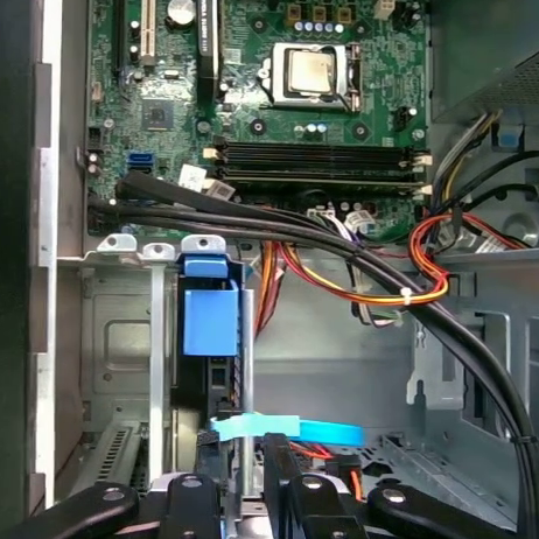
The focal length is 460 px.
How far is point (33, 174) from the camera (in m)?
0.165
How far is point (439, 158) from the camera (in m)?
0.346
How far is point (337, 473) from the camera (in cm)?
19.8
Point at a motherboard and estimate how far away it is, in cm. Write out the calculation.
Pixel: (279, 95)
Edges: (88, 109), (426, 109)
Size in the image = 426 - 88 = 338 px
Actual size ≈ 24.5 cm
Depth = focal length · actual size / size in the image = 460 · 24.5 / 338 = 33.3 cm
